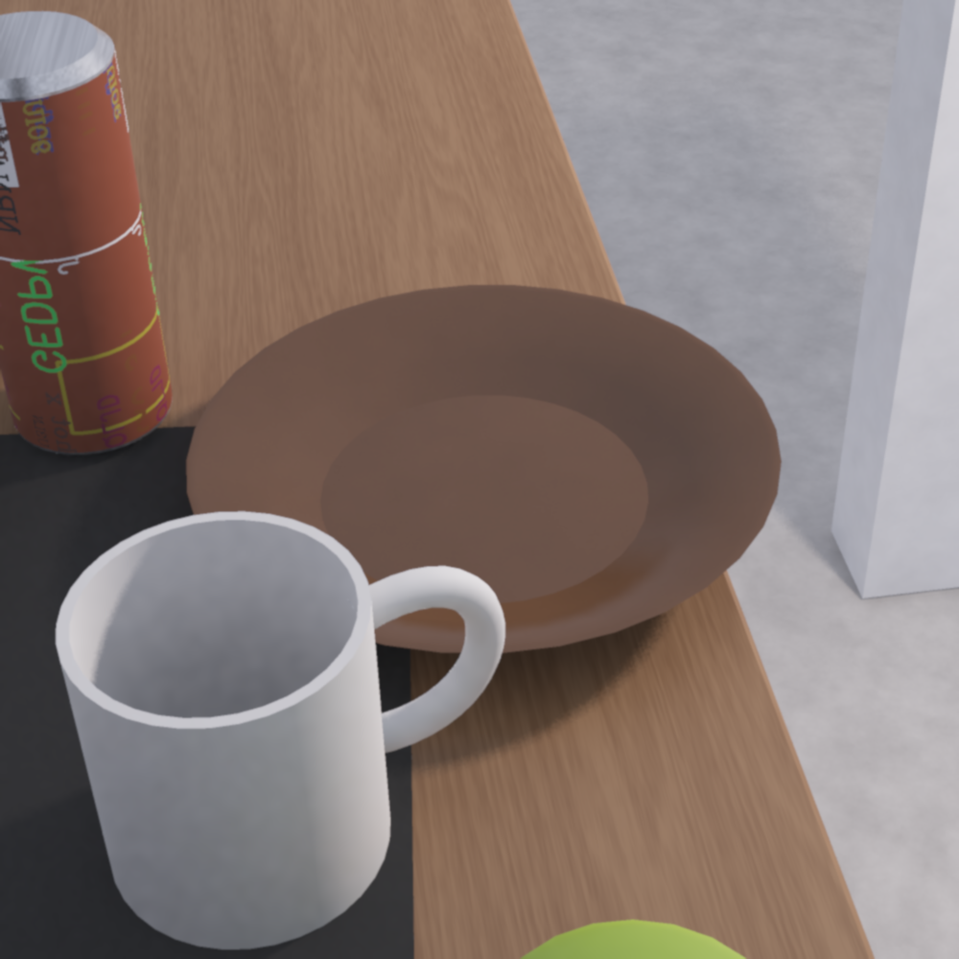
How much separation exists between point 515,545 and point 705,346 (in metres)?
0.100

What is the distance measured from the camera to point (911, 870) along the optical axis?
1549 mm

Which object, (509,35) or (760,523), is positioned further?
(509,35)

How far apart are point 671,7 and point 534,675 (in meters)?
2.656

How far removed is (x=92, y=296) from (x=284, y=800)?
0.666ft

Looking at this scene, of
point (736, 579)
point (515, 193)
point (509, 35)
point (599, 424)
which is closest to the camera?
point (599, 424)

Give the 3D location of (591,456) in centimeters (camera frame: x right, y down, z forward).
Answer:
(3.6, -0.8, 55.6)

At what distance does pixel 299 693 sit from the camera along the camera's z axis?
376 millimetres

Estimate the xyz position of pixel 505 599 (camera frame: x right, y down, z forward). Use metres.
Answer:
(0.008, 0.035, 0.505)

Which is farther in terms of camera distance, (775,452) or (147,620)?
(775,452)

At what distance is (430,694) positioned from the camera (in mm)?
447

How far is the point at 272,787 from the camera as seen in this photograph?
0.385 meters

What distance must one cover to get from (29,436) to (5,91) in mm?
126

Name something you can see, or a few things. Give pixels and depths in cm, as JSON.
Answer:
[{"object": "mug", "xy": [273, 775], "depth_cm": 38.3}, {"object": "can", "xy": [73, 245], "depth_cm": 51.6}]

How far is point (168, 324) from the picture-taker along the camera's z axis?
629 millimetres

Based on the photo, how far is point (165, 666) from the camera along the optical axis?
1.454 feet

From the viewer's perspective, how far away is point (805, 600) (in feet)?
5.981

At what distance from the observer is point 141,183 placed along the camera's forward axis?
0.710 meters
